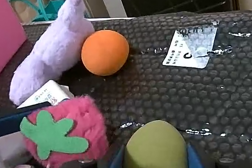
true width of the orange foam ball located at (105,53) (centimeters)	4.2
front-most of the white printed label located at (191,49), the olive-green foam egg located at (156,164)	olive-green foam egg
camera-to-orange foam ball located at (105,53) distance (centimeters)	23.7
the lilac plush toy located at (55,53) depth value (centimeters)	22.9
